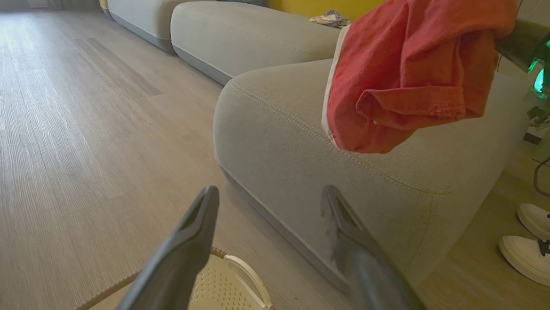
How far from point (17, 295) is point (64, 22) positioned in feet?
8.105

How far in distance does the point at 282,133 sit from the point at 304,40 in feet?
2.025

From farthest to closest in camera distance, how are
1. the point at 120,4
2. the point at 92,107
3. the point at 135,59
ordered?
1. the point at 120,4
2. the point at 135,59
3. the point at 92,107

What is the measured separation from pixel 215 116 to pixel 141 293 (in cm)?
61.8

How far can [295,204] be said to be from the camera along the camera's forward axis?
504 millimetres

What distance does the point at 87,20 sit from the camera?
222.5 centimetres

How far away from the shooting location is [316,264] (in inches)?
21.20

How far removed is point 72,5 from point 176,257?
347.6 cm

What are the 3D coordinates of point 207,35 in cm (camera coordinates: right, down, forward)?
(-33.0, -58.0, 128.5)

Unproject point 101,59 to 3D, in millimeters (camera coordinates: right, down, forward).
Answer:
(-1025, -565, 1538)

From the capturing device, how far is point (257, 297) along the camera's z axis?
402mm

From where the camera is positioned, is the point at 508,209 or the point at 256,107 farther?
the point at 508,209

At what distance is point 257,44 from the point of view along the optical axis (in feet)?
3.454

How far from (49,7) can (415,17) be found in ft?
11.401

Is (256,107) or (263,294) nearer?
(263,294)

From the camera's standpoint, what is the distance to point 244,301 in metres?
0.432

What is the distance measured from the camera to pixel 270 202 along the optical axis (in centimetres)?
57.1

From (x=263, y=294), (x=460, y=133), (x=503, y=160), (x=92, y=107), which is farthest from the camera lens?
(x=92, y=107)

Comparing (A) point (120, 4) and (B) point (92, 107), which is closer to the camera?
(B) point (92, 107)

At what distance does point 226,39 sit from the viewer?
1.183m

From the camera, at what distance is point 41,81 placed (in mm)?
1217

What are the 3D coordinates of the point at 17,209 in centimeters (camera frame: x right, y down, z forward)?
(-65.0, 13.8, 63.5)

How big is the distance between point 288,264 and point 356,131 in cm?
47.6
